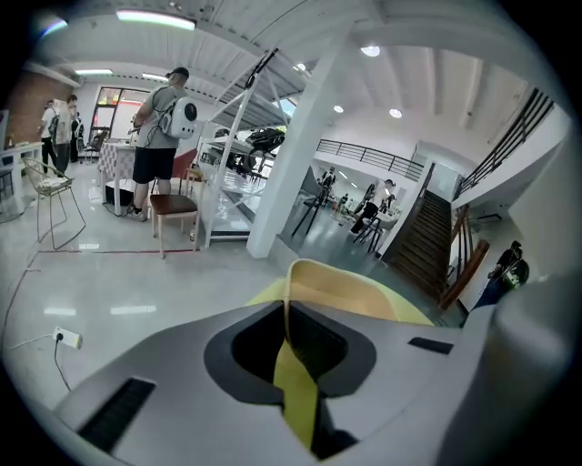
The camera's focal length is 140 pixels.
[request] Which object has the greater depth, pixel x=254, y=125 or pixel x=278, y=259?
[reply] Pixel x=254, y=125.
[request] So which is further, pixel x=372, y=190 or pixel x=307, y=134?
[reply] Pixel x=372, y=190.
[request] depth of pixel x=237, y=264
Use m.
[reply] Approximately 1.23 m.
[request] camera to pixel x=212, y=161 distance pls
Use m.
[reply] Approximately 2.07 m.
[request] Depth estimate for pixel x=219, y=118, please. Use m.
[reply] Approximately 1.63 m.
